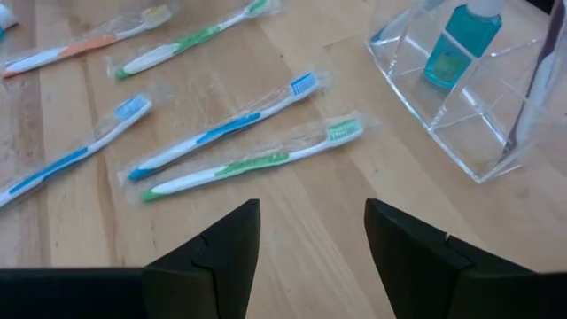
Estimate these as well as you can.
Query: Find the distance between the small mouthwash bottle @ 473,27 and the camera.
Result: 21.4 centimeters
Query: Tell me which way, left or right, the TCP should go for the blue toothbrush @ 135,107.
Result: left
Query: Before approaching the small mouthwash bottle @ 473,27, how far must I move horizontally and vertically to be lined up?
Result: 13.1 centimeters right and 7.5 centimeters up
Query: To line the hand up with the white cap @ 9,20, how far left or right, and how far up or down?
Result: 33.0 centimeters left and 9.2 centimeters up
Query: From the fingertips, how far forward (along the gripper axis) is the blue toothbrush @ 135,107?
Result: 15.6 centimeters
